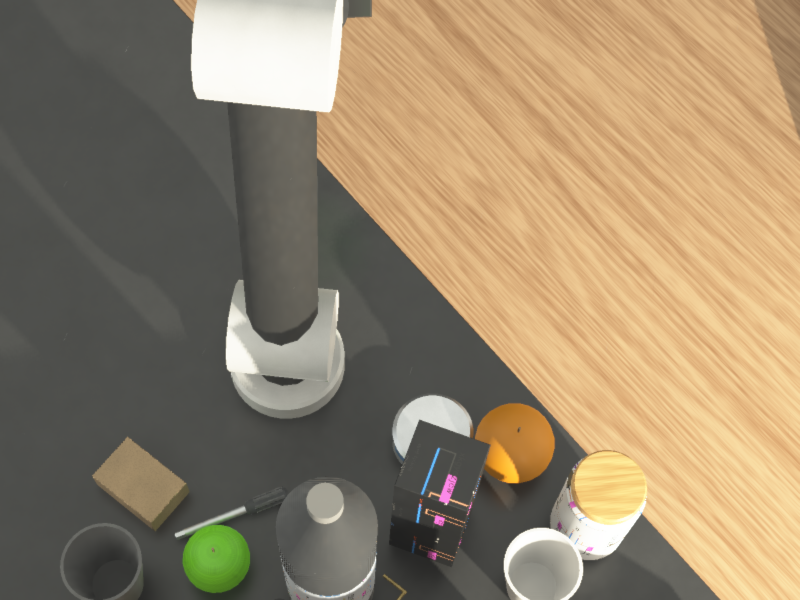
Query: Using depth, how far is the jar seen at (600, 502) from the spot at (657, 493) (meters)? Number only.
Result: 0.82
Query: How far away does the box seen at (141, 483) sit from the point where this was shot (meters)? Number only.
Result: 1.38
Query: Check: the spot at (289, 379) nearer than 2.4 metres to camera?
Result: Yes
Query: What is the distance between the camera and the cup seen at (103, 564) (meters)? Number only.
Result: 1.38
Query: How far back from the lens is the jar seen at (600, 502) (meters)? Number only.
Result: 1.27
